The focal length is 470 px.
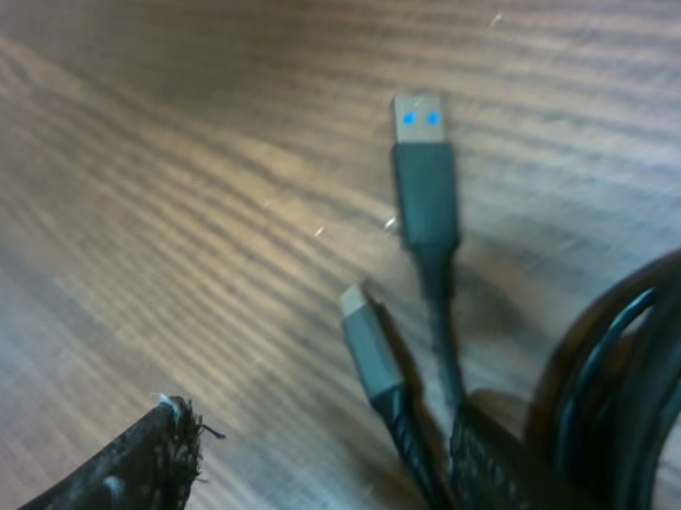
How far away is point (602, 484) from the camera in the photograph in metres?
0.095

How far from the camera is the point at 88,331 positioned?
0.492 feet

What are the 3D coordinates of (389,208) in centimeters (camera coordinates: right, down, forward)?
(1.3, -1.2, 12.2)

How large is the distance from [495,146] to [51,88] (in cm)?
16.6

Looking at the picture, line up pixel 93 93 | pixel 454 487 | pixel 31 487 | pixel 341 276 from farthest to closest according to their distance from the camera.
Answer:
1. pixel 93 93
2. pixel 31 487
3. pixel 341 276
4. pixel 454 487

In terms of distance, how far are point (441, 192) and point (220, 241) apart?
65 mm

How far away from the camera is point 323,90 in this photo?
0.135 meters

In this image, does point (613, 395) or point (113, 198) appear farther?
point (113, 198)

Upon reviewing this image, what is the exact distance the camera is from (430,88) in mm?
124

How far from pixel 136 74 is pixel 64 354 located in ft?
0.324

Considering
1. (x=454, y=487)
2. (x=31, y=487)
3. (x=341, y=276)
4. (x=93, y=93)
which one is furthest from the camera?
(x=93, y=93)

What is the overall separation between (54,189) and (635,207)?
180 mm

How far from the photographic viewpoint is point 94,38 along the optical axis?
0.568 ft

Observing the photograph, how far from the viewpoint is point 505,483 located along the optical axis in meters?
0.069

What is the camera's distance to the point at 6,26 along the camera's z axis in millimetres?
194

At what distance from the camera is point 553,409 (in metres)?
0.101

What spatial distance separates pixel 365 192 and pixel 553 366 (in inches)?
2.40

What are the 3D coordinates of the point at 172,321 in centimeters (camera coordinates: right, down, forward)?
(-5.0, 2.0, 13.9)

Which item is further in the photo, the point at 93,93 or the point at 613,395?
the point at 93,93

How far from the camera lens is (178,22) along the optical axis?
159 millimetres

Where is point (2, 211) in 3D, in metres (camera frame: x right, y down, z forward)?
(-0.129, -0.017, 0.175)

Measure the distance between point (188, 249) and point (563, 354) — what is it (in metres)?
0.105

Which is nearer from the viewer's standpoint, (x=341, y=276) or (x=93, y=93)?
(x=341, y=276)
